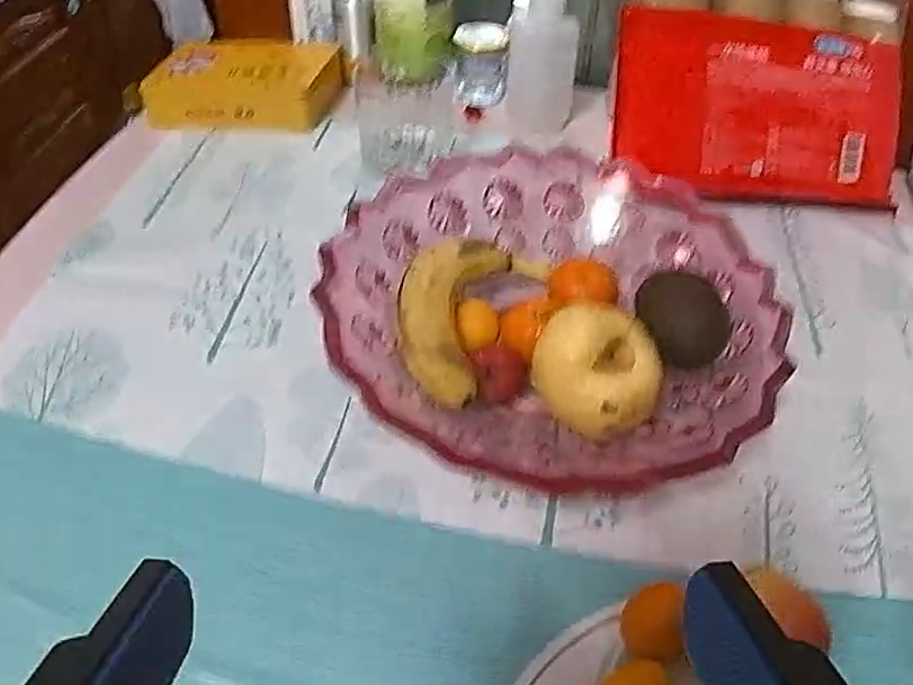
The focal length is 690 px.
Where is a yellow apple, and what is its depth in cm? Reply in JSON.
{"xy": [598, 370], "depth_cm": 34.9}
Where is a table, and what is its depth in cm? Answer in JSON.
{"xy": [232, 512], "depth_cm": 36.7}
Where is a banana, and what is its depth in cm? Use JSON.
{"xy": [433, 321], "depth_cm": 38.3}
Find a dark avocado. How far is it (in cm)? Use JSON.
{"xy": [682, 321], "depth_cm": 36.3}
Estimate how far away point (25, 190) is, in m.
1.31
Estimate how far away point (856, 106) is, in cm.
47.5
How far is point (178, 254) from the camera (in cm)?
50.1
